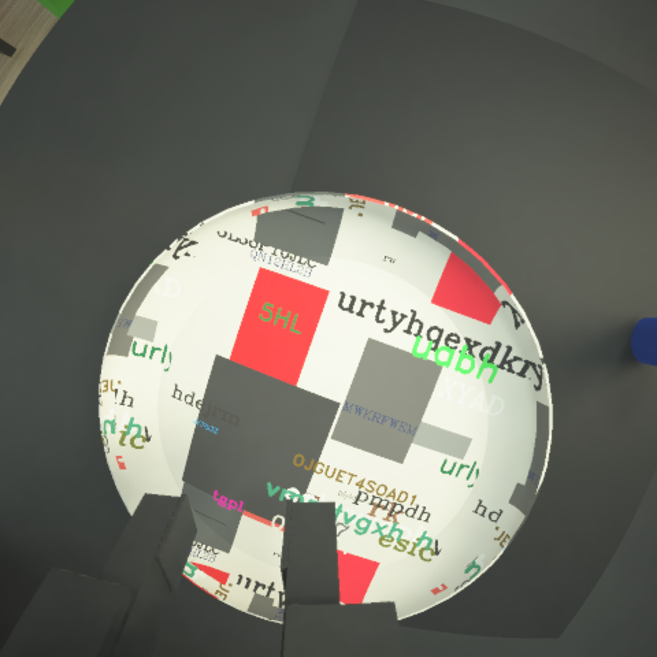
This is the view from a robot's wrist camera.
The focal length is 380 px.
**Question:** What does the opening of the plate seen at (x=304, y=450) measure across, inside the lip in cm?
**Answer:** 20

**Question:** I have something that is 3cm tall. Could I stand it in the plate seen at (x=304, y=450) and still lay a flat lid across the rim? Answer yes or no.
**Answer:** no

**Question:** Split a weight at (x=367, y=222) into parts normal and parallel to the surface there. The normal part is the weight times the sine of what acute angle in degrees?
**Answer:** 51

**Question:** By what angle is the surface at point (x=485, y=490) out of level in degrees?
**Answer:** 22

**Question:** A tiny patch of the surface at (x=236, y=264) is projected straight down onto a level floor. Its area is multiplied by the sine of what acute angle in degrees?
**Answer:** 68

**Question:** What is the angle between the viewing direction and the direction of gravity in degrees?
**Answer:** 7

